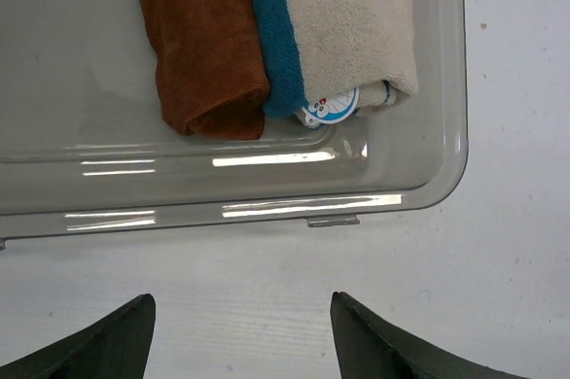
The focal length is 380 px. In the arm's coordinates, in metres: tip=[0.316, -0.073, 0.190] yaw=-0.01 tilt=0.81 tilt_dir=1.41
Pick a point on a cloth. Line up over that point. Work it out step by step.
Cloth: at (329, 49)
Going straight down, the gripper lands at: (219, 256)
Offset right in the image ≈ 0.067 m
Offset up in the image ≈ 0.142 m
Image right, in the arm's axes = (cos(yaw), sin(yaw)) = (cos(-0.01), sin(-0.01)) = (1.000, -0.010)
Image up, in the arm's axes = (-sin(yaw), cos(yaw)) = (0.010, 1.000)
Move = offset right * image right + offset up * image up = 0.067 * (1.000, -0.010) + 0.142 * (0.010, 1.000) = (0.068, 0.141) m
Target = tip + move = (0.316, -0.073) + (0.068, 0.141) = (0.384, 0.068) m
Distance to move = sqrt(0.068^2 + 0.141^2) = 0.157 m
Lined up before the move (within 0.02 m)? 0.157 >= 0.02, so no
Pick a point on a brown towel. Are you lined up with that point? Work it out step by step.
Brown towel: at (210, 75)
Going straight down, the gripper lands at: (219, 256)
Offset right in the image ≈ -0.009 m
Offset up in the image ≈ 0.127 m
Image right, in the arm's axes = (cos(yaw), sin(yaw)) = (cos(-0.01), sin(-0.01)) = (1.000, -0.010)
Image up, in the arm's axes = (-sin(yaw), cos(yaw)) = (0.010, 1.000)
Move = offset right * image right + offset up * image up = -0.009 * (1.000, -0.010) + 0.127 * (0.010, 1.000) = (-0.008, 0.127) m
Target = tip + move = (0.316, -0.073) + (-0.008, 0.127) = (0.308, 0.054) m
Distance to move = sqrt((-0.008)^2 + 0.127^2) = 0.127 m
Lined up (within 0.02 m)? 0.127 >= 0.02, so no
